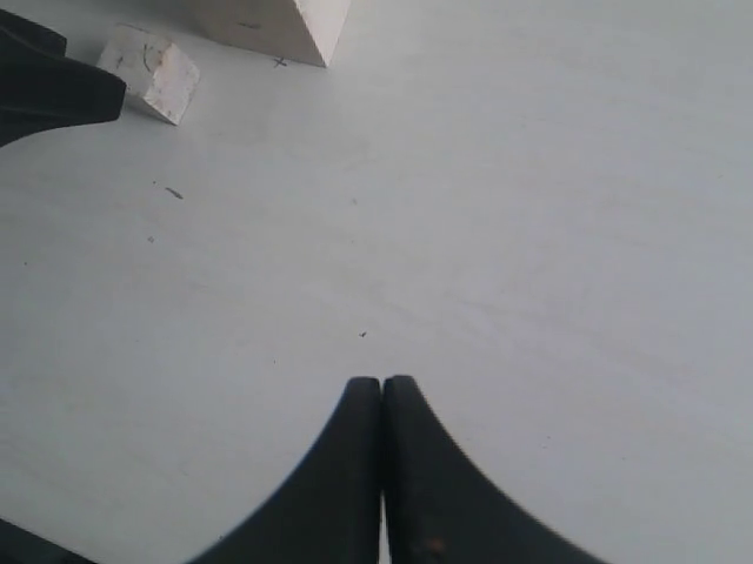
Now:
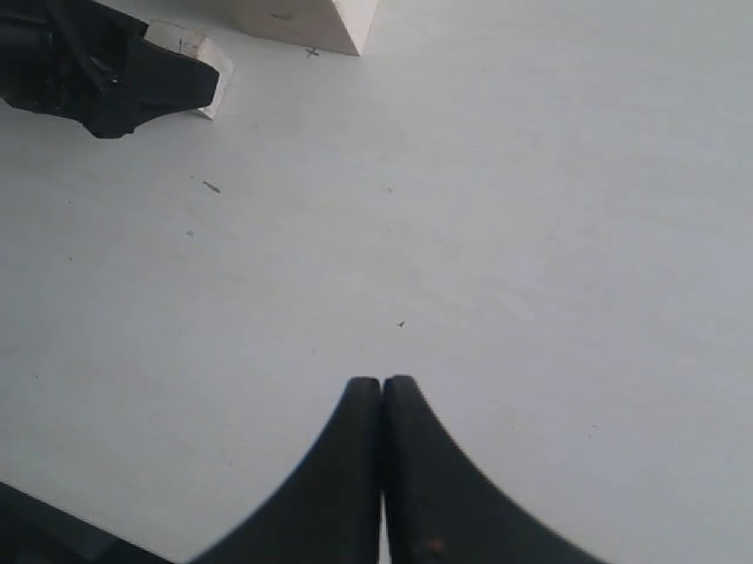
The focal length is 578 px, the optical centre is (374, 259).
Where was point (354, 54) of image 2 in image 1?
[321, 65]
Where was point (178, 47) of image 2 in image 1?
[141, 52]
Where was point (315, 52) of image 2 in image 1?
[283, 62]
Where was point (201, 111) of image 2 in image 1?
[165, 116]
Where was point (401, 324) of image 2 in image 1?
[363, 335]
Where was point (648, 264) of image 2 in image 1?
[604, 279]
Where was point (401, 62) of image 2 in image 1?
[368, 75]
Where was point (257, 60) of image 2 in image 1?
[223, 67]
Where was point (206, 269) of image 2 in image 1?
[165, 276]
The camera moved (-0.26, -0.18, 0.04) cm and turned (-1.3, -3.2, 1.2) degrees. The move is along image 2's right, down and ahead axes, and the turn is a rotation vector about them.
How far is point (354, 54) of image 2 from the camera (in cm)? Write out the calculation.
Match in image 1: (321, 65)
Lens distortion: small
With the camera's turn undone = (321, 65) rotated by (1.3, 3.2, -1.2) degrees = (349, 52)
Parallax in x = 349 - 354 = -5 px, too small to triangulate
Depth ~ 36.1 cm
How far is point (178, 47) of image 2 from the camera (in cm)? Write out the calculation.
Match in image 1: (141, 52)
Lens distortion: small
With the camera's turn undone = (141, 52) rotated by (1.3, 3.2, -1.2) degrees = (172, 46)
Parallax in x = 172 - 178 = -6 px, too small to triangulate
Depth ~ 34.8 cm
